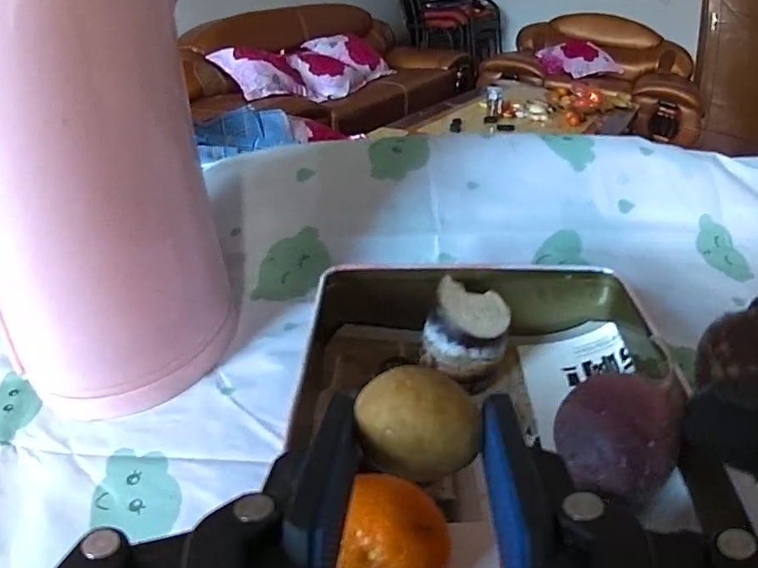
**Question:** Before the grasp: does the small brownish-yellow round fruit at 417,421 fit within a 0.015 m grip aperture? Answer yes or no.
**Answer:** No.

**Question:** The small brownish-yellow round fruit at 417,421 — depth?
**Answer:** 10.5 cm.

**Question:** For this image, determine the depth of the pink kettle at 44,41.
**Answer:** 14.2 cm.

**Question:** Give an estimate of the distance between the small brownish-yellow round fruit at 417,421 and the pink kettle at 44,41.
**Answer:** 19.1 cm.

